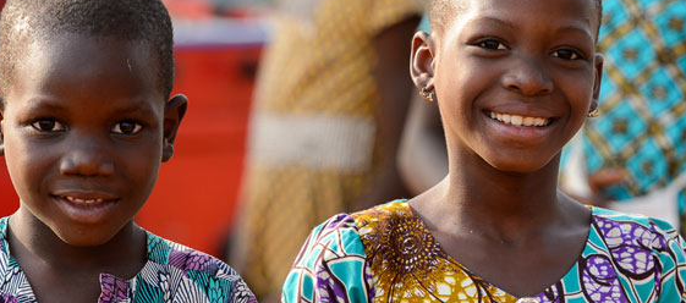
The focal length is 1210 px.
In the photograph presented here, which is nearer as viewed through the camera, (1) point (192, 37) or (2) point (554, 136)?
(2) point (554, 136)

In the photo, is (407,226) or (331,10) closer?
(407,226)

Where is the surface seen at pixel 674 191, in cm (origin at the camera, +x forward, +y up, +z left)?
(250, -8, -68)

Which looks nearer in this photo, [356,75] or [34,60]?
[34,60]

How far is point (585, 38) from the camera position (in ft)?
6.40

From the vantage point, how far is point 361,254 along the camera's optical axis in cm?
194

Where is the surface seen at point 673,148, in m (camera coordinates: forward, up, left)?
(2.53, 0.01, -0.69)

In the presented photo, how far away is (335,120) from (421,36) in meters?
1.38

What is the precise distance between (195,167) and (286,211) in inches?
77.7

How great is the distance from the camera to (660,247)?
2028 millimetres

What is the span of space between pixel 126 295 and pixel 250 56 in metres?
3.65

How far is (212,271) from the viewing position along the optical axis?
202 centimetres

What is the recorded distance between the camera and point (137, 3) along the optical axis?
1.97 metres

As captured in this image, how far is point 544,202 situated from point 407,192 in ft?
3.97

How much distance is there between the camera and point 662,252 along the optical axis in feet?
6.64

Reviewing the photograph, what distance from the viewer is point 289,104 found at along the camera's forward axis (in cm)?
355

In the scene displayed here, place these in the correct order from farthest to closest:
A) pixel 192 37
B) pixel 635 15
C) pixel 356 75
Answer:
pixel 192 37 > pixel 356 75 > pixel 635 15

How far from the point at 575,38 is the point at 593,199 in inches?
22.9

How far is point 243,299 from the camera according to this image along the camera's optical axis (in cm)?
203

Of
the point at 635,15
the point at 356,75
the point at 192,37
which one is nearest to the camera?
the point at 635,15

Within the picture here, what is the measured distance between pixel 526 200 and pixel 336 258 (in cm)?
34

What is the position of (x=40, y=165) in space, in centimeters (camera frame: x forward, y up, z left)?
(188, -2, 47)

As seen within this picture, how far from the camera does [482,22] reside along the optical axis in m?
1.95
